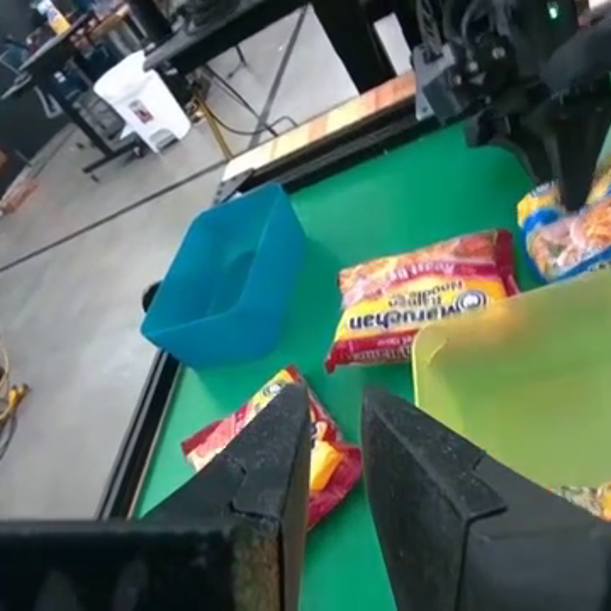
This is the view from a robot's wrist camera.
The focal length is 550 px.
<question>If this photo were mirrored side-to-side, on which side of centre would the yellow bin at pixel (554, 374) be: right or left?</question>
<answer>Left</answer>
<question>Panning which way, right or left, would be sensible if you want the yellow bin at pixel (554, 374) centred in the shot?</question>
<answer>Right</answer>
